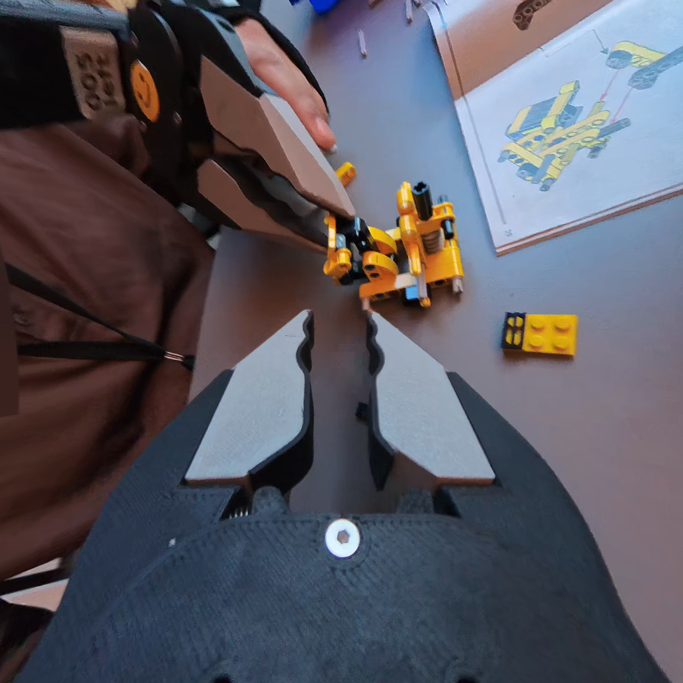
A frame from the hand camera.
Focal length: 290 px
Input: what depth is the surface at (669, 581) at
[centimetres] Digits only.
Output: 8.3
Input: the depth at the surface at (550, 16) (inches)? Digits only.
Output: 6.0
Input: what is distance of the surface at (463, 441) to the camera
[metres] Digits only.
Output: 0.072
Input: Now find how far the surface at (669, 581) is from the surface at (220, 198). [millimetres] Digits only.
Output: 244
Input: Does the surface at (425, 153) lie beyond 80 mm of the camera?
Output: yes
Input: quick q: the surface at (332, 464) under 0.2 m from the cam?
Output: yes
